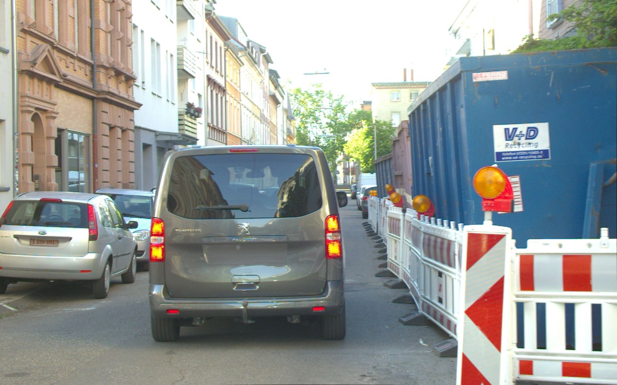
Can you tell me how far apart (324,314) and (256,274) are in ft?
2.27

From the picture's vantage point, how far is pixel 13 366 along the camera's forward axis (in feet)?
30.1

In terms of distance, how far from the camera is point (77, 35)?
28374mm

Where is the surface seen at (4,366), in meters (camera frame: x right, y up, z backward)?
(-2.51, -1.47, -9.14)

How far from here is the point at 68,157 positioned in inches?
1103

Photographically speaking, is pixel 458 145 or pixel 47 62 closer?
pixel 458 145

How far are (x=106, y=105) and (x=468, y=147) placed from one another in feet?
74.2

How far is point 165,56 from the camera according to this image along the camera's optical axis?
42.0 m

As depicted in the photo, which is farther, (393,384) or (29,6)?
(29,6)

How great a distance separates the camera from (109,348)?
10.2m

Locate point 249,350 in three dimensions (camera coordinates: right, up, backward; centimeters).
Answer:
(-51, -146, -998)

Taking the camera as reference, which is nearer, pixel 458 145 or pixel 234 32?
pixel 458 145

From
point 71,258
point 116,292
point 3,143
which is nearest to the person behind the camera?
point 71,258

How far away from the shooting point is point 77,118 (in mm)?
28253

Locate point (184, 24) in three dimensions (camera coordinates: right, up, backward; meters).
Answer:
(-5.20, 6.94, -46.88)

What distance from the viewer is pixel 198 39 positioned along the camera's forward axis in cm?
5173

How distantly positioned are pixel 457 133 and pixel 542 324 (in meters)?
2.21

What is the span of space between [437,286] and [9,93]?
1400 centimetres

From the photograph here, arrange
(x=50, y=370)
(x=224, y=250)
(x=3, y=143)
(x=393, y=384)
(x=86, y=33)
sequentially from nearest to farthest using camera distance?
(x=393, y=384) → (x=50, y=370) → (x=224, y=250) → (x=3, y=143) → (x=86, y=33)

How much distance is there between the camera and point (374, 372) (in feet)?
29.3

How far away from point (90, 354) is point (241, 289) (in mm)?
1498

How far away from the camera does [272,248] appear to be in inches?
385

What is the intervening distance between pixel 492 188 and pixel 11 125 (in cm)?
1634
